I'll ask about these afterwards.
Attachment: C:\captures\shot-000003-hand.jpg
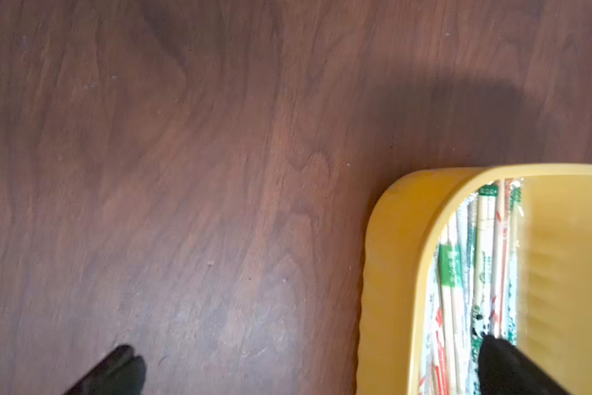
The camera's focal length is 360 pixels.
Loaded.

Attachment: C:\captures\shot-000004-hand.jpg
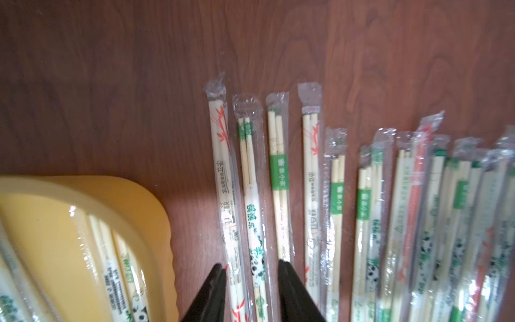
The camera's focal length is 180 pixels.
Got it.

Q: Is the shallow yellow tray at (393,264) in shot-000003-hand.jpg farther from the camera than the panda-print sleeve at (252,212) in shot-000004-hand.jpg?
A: yes
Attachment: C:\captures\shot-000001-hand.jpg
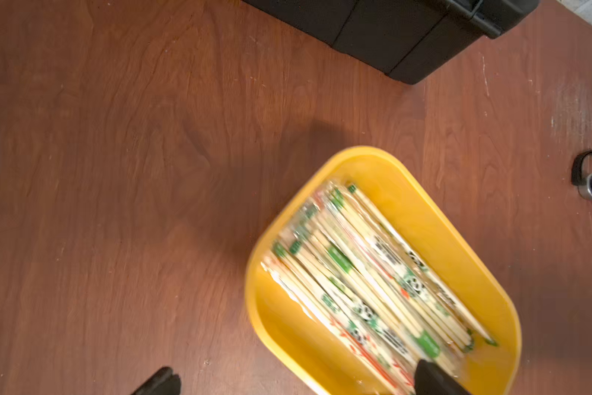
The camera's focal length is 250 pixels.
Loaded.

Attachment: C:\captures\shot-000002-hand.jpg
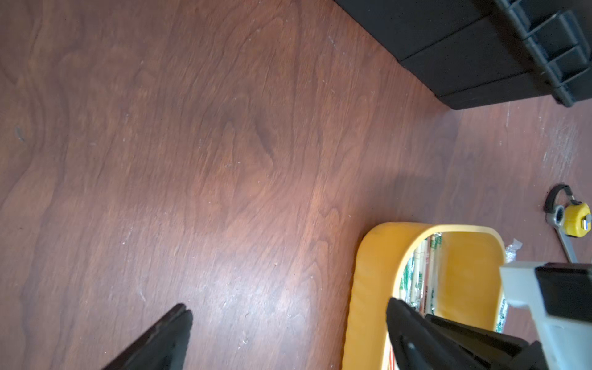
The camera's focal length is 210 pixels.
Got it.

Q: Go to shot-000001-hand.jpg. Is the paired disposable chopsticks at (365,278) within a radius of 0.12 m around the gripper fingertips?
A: no
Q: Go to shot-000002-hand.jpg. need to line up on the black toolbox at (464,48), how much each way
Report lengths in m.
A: right: 0.146, up: 0.107
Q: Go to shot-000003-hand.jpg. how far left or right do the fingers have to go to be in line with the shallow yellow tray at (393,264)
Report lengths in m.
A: right: 0.039
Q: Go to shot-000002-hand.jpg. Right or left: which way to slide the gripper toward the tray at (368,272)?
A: right
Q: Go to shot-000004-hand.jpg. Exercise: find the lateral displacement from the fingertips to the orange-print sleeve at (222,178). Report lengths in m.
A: left: 0.025
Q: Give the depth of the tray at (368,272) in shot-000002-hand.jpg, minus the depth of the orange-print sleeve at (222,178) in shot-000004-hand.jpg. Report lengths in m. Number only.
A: 0.058
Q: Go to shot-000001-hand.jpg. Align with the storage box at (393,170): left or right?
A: right
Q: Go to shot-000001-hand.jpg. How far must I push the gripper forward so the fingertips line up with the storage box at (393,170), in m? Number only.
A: 0.140
